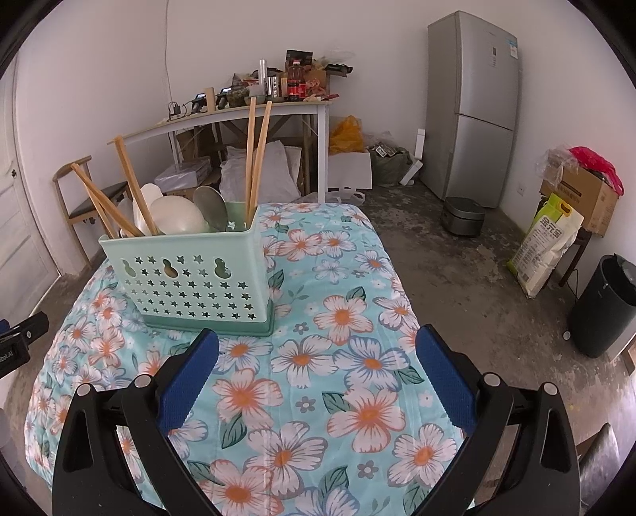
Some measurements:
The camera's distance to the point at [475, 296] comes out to 0.98m.
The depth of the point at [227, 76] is 1.66m.
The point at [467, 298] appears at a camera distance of 0.97m.
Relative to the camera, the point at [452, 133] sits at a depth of 1.44m.
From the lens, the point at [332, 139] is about 1.74m away.
